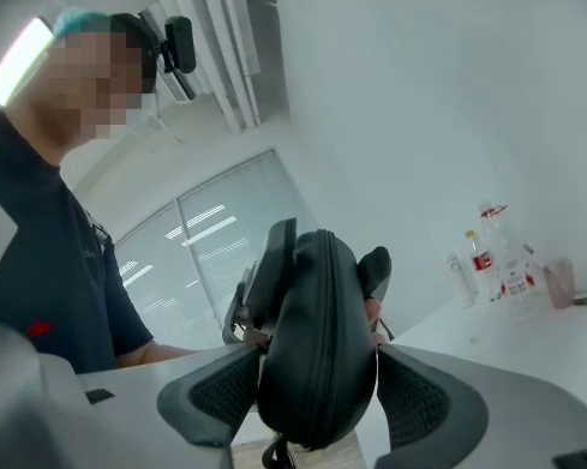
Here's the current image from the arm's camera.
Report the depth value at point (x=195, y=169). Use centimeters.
around 175.5 centimeters
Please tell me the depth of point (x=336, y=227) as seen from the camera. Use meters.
around 1.474 meters
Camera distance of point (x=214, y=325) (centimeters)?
around 139.5 centimeters
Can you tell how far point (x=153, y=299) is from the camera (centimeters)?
around 149.7 centimeters
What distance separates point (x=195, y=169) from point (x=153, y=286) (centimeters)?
around 121.3 centimeters
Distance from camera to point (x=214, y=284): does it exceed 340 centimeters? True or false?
false
